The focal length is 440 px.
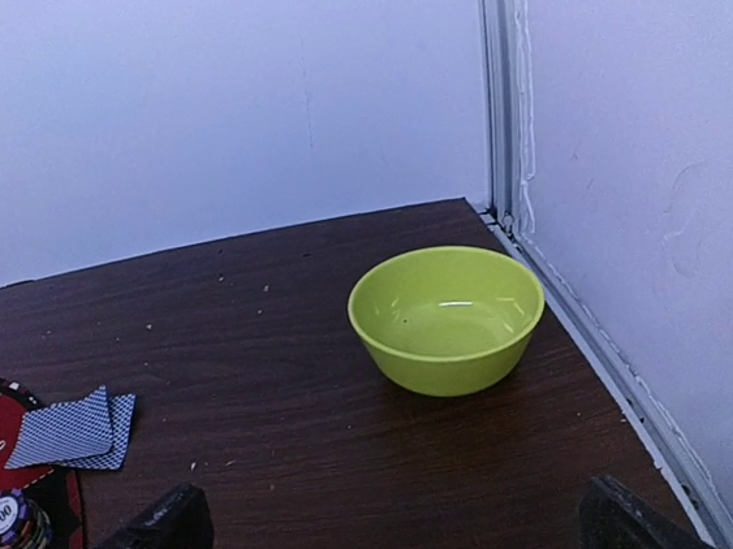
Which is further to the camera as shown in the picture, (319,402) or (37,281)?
(37,281)

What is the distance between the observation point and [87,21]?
1.182 feet

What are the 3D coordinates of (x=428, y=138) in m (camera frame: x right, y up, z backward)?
(0.068, 0.150, -0.469)

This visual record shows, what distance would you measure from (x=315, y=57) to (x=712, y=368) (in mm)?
436

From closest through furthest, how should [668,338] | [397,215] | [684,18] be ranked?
[684,18] < [668,338] < [397,215]

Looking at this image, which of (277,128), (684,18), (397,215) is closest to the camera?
(684,18)

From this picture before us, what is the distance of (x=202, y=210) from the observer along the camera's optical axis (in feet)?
1.590

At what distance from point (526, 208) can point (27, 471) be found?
0.523 meters

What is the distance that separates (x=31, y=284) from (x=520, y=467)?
61.1 cm

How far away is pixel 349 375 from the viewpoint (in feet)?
0.917

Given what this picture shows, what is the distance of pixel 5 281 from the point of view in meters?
0.498

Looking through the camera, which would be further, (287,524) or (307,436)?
(307,436)

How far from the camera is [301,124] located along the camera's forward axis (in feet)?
1.476

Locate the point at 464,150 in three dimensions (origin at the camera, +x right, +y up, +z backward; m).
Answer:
(0.109, 0.141, -0.479)

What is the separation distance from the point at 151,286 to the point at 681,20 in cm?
49.1

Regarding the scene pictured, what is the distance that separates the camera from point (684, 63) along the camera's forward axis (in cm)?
18.3

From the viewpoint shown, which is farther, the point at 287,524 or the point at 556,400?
the point at 556,400

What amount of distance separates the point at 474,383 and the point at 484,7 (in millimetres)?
377

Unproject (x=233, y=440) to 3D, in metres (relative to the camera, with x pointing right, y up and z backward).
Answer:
(-0.079, -0.098, -0.243)

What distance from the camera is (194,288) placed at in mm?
408

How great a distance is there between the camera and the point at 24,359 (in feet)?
1.104

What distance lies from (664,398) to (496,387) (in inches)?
5.28

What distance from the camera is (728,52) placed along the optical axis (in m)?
0.147
